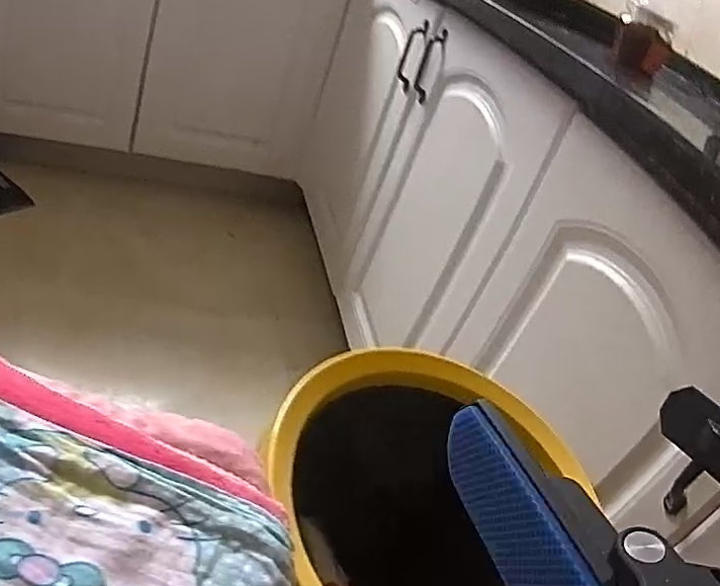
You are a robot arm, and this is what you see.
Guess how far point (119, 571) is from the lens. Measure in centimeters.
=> It's about 22.5 cm away.
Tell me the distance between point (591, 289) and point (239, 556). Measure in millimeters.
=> 438 mm or so.
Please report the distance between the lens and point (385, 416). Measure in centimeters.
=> The camera is 47.5 cm from point (385, 416).
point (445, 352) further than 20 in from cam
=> yes
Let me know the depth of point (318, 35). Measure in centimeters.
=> It's roughly 131.1 cm from the lens.
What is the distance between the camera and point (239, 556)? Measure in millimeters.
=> 255 mm or so.
